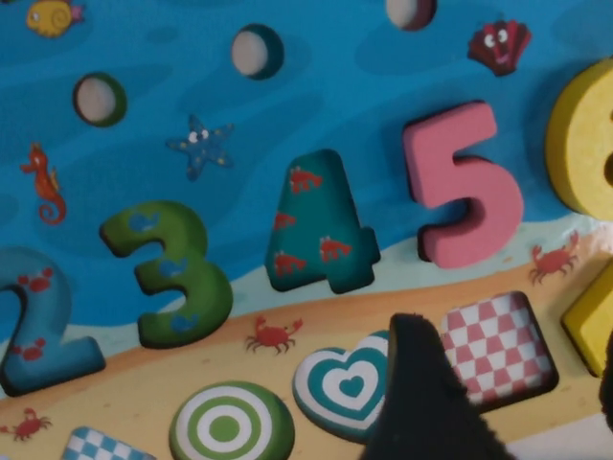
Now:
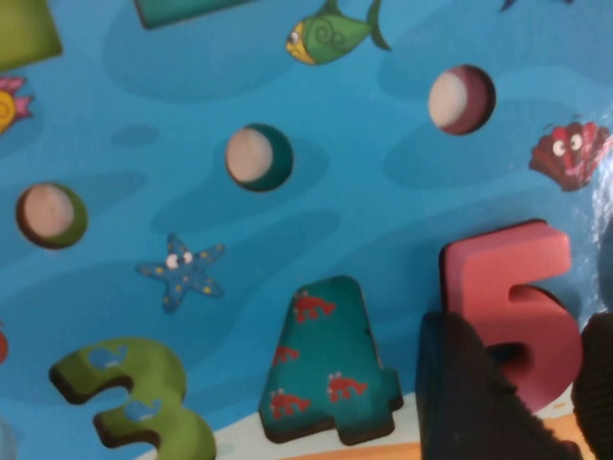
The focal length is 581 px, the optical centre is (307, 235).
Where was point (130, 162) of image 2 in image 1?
[159, 56]
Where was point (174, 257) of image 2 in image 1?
[195, 134]
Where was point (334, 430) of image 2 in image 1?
[326, 282]
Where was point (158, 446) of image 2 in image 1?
[186, 295]
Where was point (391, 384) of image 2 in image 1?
[370, 244]
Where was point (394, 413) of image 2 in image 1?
[373, 266]
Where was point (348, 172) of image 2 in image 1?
[327, 63]
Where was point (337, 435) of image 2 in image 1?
[329, 286]
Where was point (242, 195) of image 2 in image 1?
[245, 83]
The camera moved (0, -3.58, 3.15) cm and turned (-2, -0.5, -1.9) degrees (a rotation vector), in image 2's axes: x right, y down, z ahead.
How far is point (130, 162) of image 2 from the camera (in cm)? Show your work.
Match in image 1: (159, 56)
Lens distortion: small
Without the rotation = (159, 56) rotated by (2, 0.5, 1.9) degrees = (169, 29)
Shift in y = 29 − 162 = -133 px
Pixels from centre = 29 − 235 = -206 px
Depth = (focal length × move down − pixels from centre × move ahead) / shift = (581 × (-3.58) − (-206) × 3.15) / (-133) = (-2079.98 − (-648.9)) / (-133) = -1431.08 / (-133) = 10.8 cm
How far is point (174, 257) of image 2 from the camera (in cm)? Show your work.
Match in image 1: (195, 134)
Lens distortion: small
Without the rotation = (195, 134) rotated by (2, 0.5, 1.9) degrees = (203, 110)
Shift in y = 110 − 257 = -147 px
Pixels from centre = 110 − 235 = -125 px
Depth = (focal length × move down − pixels from centre × move ahead) / shift = (581 × (-3.58) − (-125) × 3.15) / (-147) = (-2079.98 − (-393.75)) / (-147) = -1686.23 / (-147) = 11.5 cm
